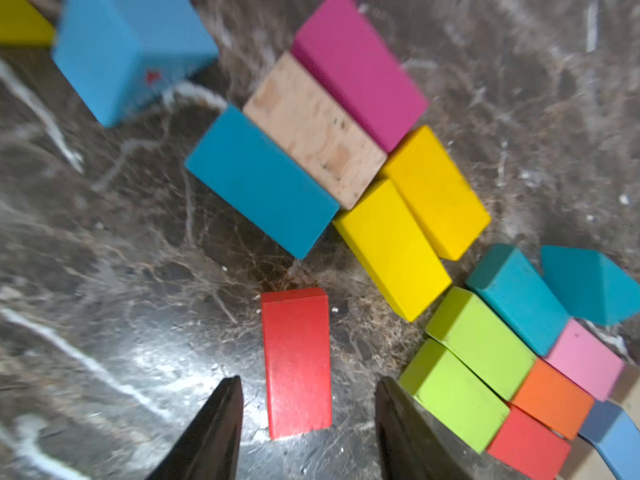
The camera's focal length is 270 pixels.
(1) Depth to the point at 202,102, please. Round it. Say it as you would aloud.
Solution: eleven centimetres
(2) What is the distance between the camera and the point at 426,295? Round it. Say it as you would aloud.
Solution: fourteen centimetres
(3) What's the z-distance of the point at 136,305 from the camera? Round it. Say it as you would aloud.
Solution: eleven centimetres
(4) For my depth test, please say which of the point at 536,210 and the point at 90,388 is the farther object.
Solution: the point at 536,210
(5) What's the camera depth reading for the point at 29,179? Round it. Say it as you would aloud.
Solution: ten centimetres
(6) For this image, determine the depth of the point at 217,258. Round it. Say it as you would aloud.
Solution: twelve centimetres
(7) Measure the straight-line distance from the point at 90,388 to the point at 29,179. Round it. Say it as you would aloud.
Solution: eight centimetres
